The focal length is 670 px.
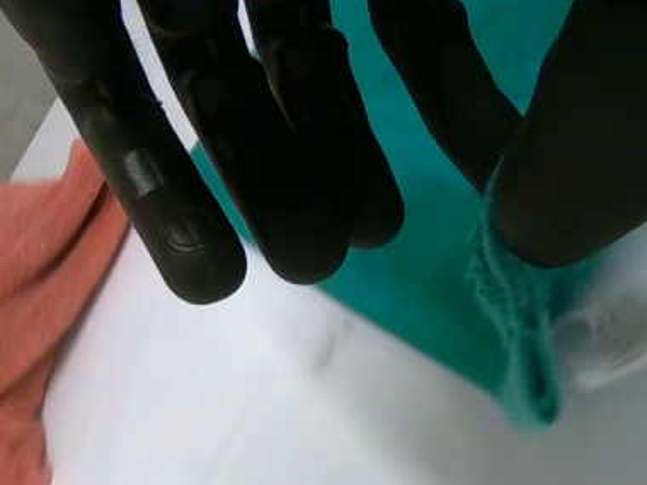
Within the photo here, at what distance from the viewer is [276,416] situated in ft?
0.92

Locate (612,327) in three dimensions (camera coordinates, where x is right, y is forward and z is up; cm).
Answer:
(9.0, 20.0, -2.7)

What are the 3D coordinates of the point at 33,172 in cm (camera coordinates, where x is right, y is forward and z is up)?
(-28.4, 68.9, 6.7)

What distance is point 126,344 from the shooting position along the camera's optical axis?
392mm

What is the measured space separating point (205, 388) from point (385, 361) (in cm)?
10.8

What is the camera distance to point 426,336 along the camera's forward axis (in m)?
0.25

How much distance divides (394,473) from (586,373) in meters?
0.08

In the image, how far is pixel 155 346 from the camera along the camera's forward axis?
37.0cm

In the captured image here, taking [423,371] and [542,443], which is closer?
[542,443]

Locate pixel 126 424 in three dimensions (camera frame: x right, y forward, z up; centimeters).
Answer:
(-10.3, 35.6, -9.7)

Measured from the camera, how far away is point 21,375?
421 mm

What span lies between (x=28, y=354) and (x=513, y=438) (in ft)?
1.07

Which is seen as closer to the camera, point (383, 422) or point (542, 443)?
point (542, 443)

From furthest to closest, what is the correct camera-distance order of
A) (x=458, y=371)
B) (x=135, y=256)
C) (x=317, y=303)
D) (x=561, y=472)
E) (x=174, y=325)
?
(x=135, y=256), (x=174, y=325), (x=317, y=303), (x=458, y=371), (x=561, y=472)

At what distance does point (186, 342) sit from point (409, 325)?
0.473ft

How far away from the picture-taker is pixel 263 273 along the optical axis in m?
0.33

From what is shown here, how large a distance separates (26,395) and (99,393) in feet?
0.22

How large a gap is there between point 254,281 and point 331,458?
110 mm

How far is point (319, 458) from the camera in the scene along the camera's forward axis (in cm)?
25.6

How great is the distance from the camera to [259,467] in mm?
275

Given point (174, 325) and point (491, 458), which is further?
point (174, 325)

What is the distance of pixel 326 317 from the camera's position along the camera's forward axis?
0.29 metres

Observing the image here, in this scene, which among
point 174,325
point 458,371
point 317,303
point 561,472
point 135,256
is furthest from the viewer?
point 135,256
